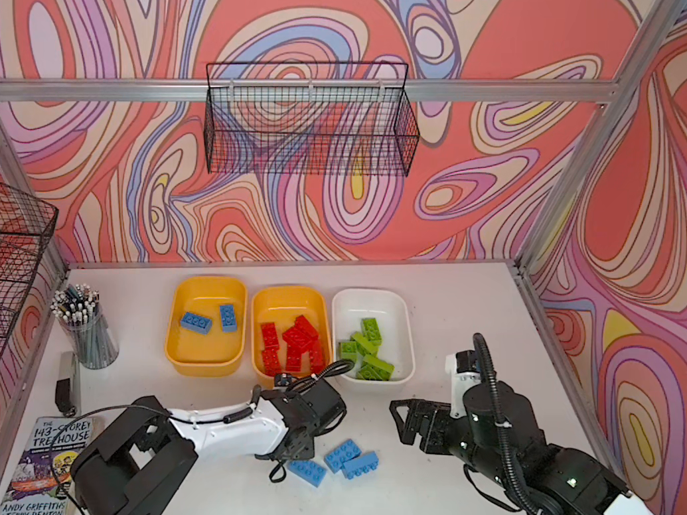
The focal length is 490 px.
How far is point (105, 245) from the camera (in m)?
1.238
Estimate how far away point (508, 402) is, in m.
0.542
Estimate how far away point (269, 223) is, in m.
1.205
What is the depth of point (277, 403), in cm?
66.6
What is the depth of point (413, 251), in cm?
126.8
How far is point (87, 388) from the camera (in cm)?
101.1
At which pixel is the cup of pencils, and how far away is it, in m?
(77, 308), 0.915 m
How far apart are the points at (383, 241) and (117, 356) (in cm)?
70.6
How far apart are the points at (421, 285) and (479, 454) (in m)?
0.675
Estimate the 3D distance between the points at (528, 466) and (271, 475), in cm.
37.7
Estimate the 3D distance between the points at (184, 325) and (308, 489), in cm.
45.1
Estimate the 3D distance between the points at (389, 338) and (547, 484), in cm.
59.2
